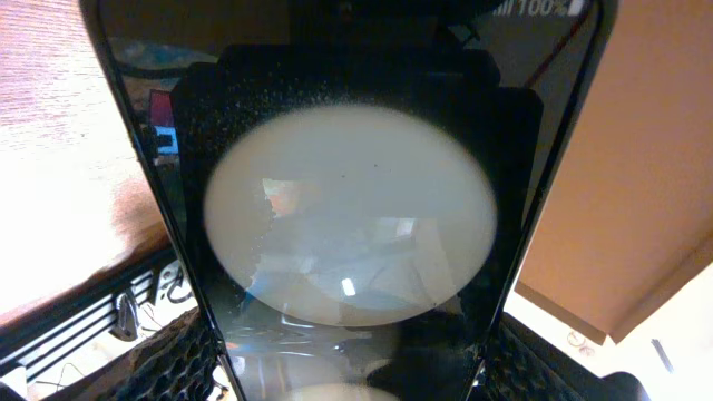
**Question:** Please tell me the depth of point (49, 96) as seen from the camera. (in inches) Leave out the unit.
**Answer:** 8.9

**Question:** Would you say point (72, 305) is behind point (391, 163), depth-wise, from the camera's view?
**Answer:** yes

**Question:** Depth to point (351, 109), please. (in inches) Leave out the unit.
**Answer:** 2.4

